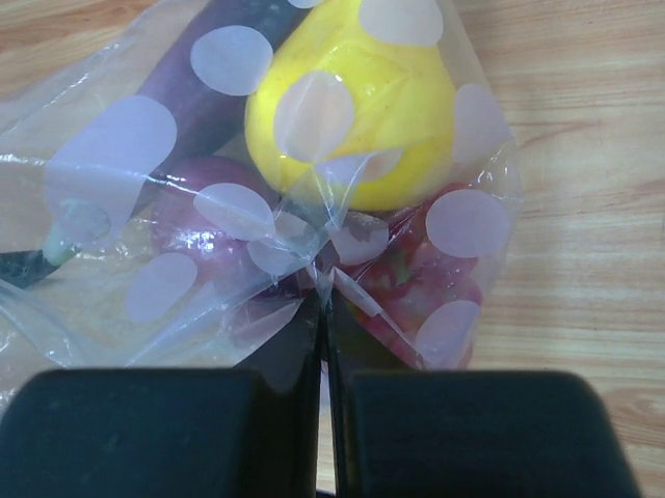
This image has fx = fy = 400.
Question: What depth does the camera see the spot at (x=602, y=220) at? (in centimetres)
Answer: 15.7 centimetres.

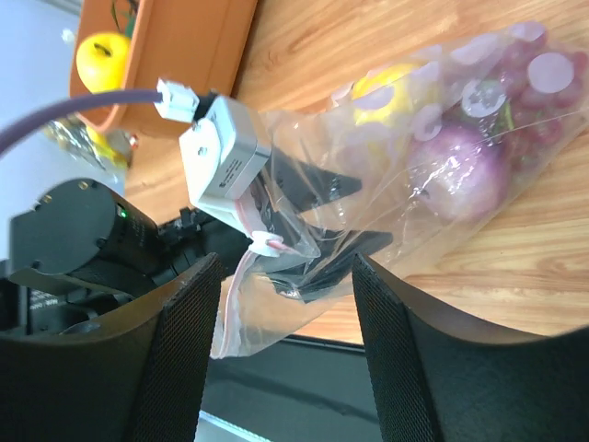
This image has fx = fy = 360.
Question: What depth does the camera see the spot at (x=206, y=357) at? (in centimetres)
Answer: 12.2 centimetres.

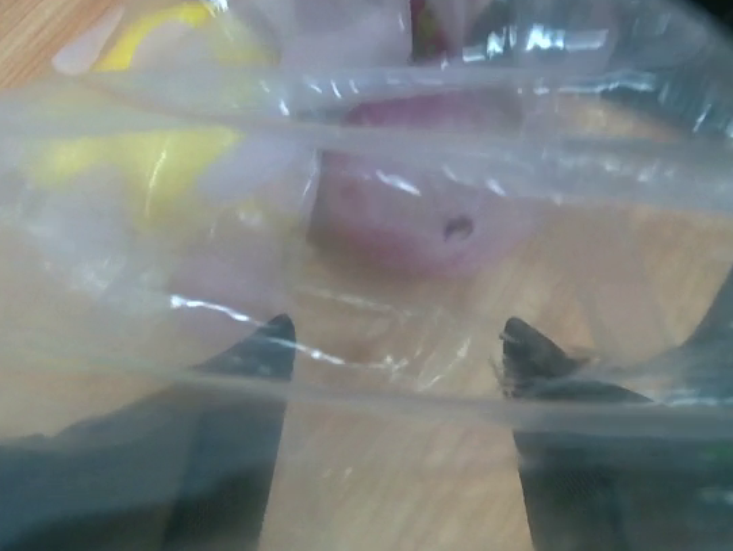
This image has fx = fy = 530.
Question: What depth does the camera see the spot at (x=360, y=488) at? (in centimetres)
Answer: 20.6 centimetres.

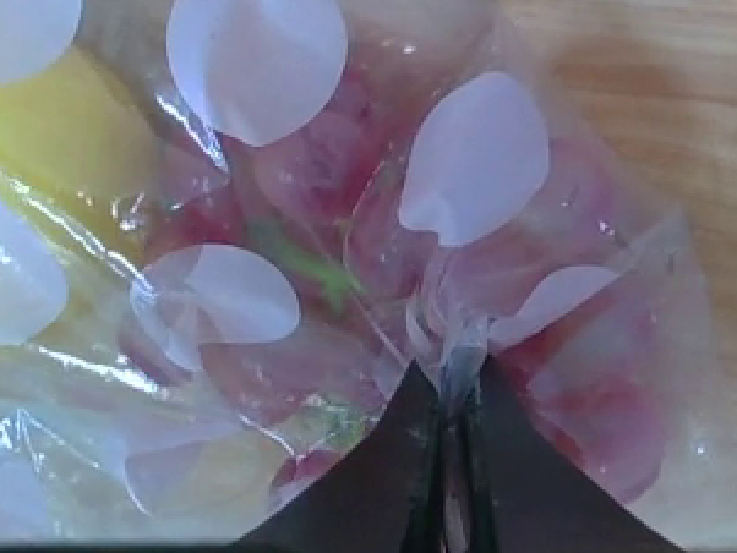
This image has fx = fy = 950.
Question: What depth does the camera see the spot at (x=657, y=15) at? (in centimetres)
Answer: 14.2 centimetres.

